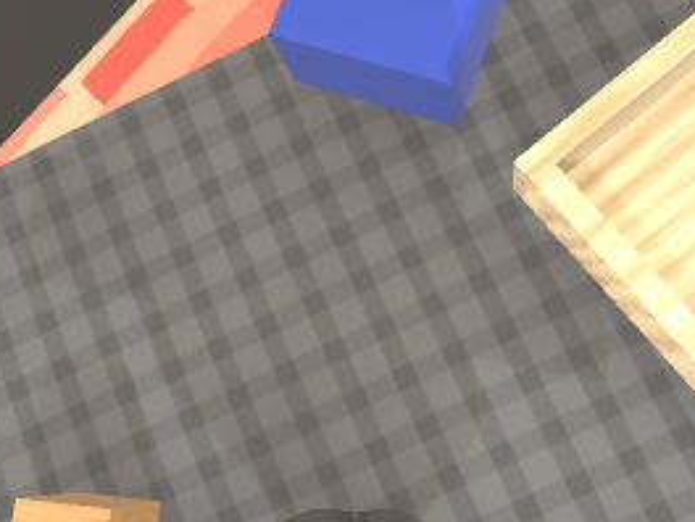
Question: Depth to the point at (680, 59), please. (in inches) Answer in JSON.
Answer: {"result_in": 4.9}

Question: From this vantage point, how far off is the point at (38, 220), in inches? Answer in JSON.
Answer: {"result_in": 6.3}

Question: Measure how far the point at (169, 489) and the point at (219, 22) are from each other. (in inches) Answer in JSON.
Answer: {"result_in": 3.8}

